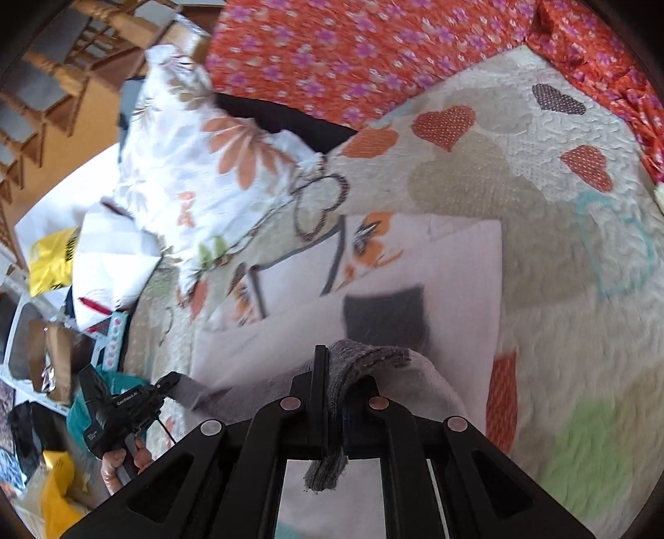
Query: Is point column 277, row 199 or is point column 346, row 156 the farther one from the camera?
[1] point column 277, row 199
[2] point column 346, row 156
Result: [1] point column 277, row 199
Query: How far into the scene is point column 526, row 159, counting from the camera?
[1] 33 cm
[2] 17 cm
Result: [2] 17 cm
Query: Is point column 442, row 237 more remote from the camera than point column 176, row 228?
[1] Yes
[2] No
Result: [2] No
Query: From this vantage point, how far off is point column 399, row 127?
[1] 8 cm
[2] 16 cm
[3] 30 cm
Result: [3] 30 cm
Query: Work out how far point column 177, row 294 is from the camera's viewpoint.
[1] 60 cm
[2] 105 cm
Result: [1] 60 cm
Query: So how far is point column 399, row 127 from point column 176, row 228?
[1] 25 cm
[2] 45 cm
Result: [2] 45 cm
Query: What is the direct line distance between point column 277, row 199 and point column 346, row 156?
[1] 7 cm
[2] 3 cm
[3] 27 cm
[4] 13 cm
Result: [4] 13 cm
